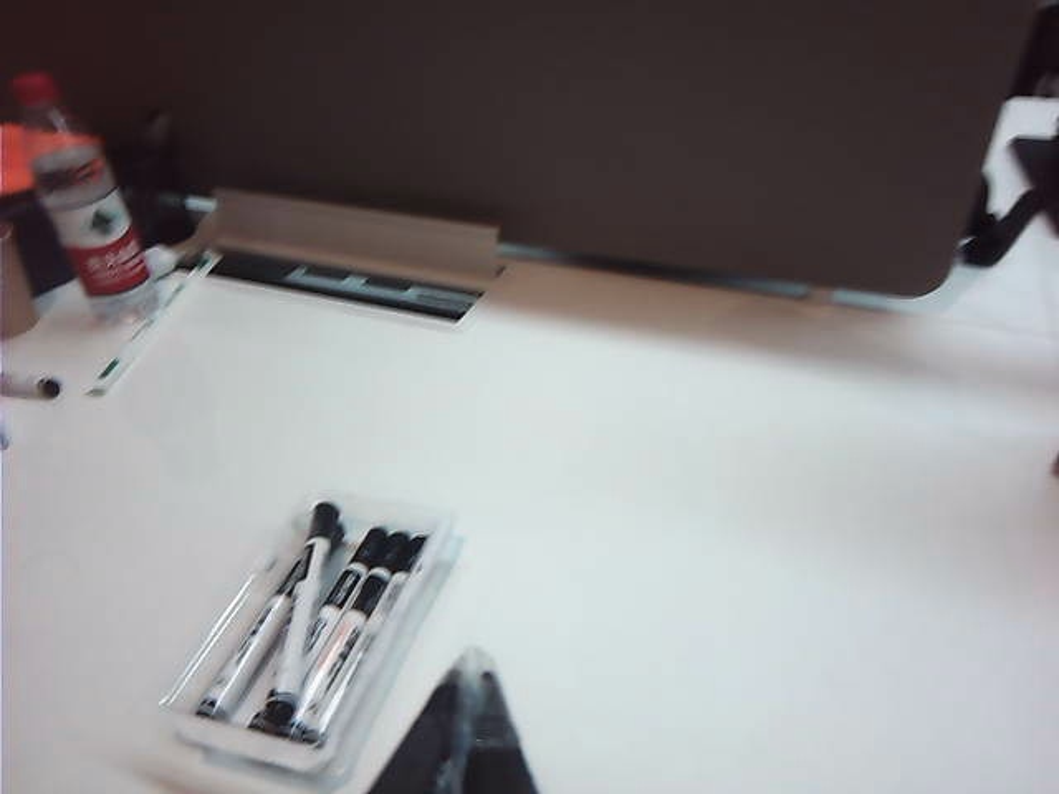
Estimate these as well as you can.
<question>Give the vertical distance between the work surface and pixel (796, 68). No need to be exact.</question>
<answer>22 cm.</answer>
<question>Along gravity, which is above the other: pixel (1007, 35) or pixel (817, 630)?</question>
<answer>Pixel (1007, 35).</answer>
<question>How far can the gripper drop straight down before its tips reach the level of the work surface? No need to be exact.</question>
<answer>30 cm.</answer>
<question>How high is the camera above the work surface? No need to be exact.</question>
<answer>38 cm.</answer>
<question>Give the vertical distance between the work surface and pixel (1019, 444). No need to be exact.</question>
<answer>0 cm.</answer>
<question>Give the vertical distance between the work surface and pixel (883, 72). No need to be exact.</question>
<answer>22 cm.</answer>
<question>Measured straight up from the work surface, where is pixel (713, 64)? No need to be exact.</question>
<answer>22 cm.</answer>
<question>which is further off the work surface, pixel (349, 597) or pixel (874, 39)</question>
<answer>Pixel (874, 39).</answer>
